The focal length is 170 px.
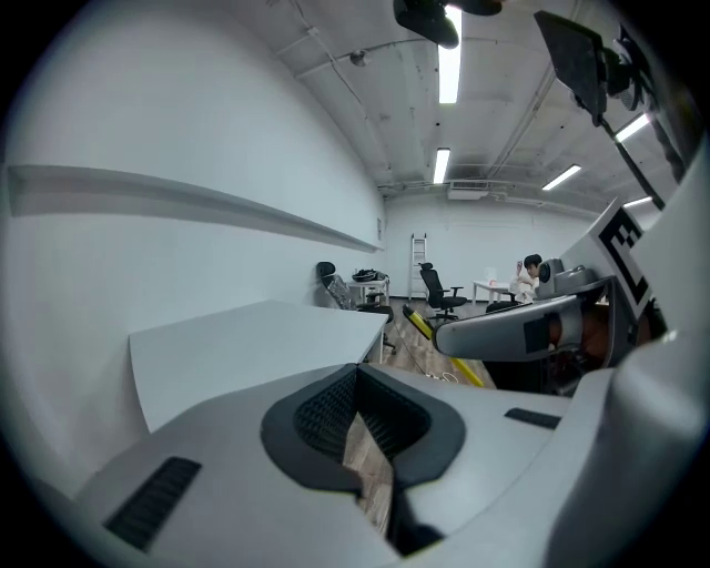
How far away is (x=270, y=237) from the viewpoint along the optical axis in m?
1.319

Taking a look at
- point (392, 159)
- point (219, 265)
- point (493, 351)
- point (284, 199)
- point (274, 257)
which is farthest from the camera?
point (392, 159)

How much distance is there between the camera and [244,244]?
1.096 metres

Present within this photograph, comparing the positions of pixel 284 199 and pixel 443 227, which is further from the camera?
pixel 443 227

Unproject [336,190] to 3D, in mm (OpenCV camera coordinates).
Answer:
(-243, -1236, 2064)

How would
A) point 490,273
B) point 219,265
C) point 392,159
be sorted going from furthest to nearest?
1. point 392,159
2. point 490,273
3. point 219,265

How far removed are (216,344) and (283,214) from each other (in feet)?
3.818

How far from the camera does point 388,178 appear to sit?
358.3cm

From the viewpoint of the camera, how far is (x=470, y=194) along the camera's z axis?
348.9 cm

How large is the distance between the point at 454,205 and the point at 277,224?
15.306ft

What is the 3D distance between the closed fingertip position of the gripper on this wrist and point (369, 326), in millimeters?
672

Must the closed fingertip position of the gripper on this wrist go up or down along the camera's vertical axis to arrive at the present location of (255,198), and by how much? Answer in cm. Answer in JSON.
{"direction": "up", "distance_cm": 63.6}

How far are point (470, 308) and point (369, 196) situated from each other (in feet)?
11.239

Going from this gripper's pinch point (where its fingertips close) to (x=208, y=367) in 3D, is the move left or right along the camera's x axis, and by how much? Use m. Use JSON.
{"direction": "left", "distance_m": 0.442}

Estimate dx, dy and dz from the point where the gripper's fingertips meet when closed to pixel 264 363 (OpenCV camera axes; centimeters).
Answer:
(-28.1, 19.3, 32.9)

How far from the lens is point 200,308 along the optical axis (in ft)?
2.612

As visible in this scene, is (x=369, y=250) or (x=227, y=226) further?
(x=369, y=250)

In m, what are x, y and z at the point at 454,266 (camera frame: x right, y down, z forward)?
(2.726, -0.421, 4.167)

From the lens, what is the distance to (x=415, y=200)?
4.419 meters

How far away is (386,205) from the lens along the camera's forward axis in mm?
4743

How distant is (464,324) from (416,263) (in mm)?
4742

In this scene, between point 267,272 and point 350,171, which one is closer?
point 267,272

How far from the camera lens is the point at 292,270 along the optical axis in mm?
1603

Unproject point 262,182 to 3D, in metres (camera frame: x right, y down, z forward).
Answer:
(-0.668, -0.722, 1.010)

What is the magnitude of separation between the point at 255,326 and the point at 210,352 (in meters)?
0.280

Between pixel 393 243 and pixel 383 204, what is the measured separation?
1180 millimetres

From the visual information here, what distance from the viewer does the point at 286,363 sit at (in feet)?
1.473
